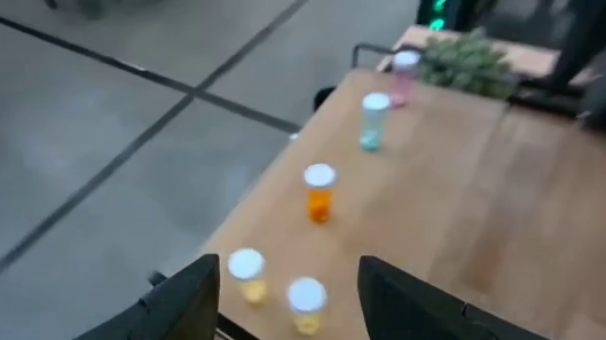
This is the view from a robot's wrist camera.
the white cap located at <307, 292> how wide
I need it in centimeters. 2.7 centimeters
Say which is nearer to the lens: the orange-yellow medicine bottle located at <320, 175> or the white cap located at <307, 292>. the white cap
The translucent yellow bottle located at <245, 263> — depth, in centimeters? 28.6 centimeters
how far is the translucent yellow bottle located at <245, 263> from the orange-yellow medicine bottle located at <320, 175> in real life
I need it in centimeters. 10.5 centimeters
